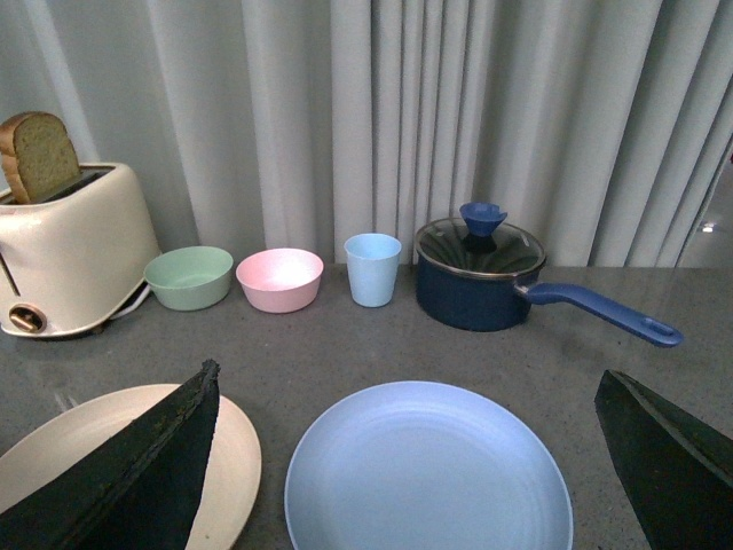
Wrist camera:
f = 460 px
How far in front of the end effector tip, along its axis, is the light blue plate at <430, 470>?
roughly 18.3 cm

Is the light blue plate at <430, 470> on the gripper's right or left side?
right

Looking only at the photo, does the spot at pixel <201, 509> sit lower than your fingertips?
yes

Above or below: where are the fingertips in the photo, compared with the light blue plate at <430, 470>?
above

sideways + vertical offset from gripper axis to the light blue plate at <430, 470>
right: 4.6 cm, then down: 26.9 cm

